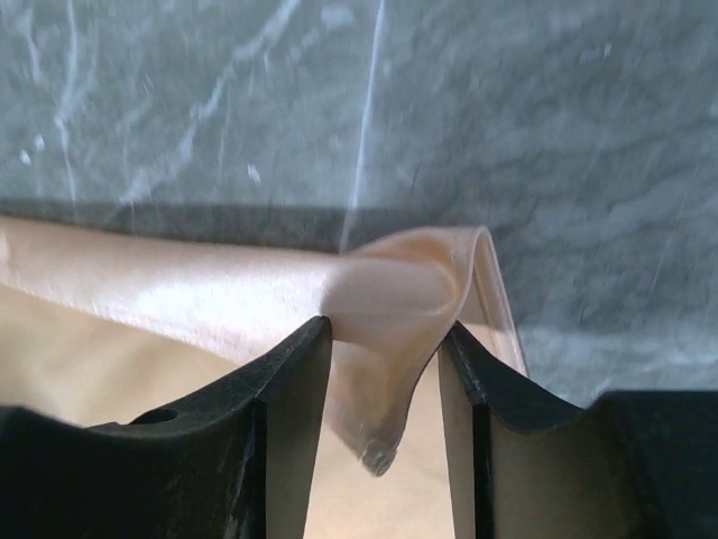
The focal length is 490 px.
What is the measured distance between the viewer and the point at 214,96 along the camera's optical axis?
0.152m

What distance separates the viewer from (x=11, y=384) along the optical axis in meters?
0.250

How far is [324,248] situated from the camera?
0.162m

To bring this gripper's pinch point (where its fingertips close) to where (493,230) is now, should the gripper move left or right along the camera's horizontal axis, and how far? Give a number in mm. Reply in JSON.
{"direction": "right", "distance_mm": 31}

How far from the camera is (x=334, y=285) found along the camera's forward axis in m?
0.163

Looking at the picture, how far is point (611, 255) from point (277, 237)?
0.105 meters

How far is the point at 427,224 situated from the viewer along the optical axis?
0.146 metres

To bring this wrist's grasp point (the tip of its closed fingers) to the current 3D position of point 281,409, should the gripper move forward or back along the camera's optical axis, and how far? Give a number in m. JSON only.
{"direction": "back", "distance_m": 0.059}

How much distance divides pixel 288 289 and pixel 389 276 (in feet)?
0.120

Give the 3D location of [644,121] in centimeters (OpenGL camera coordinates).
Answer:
(7.1, 3.7, -11.5)

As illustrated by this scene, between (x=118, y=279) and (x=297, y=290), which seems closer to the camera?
(x=297, y=290)

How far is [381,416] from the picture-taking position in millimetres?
174

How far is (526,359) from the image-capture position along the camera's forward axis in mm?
154

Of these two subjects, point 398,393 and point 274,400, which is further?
point 398,393

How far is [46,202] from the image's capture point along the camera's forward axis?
19.4cm

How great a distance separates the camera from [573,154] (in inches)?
4.88

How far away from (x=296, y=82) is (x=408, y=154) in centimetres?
3.8

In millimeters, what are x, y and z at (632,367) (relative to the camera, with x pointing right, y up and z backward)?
(85, -30, -143)

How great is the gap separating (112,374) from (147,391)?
0.018 m

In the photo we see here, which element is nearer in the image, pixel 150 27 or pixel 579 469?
pixel 579 469

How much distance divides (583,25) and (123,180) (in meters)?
0.153

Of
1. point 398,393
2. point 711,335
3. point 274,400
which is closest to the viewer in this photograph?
point 274,400

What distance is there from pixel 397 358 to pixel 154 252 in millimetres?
98

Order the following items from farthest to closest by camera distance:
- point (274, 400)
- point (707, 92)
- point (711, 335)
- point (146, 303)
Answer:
1. point (146, 303)
2. point (711, 335)
3. point (707, 92)
4. point (274, 400)

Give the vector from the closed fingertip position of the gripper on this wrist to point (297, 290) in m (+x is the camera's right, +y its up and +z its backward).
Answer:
(-0.029, 0.011, -0.019)

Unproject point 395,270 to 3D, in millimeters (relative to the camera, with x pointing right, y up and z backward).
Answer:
(12, 0, -153)

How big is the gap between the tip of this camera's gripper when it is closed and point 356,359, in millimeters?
28
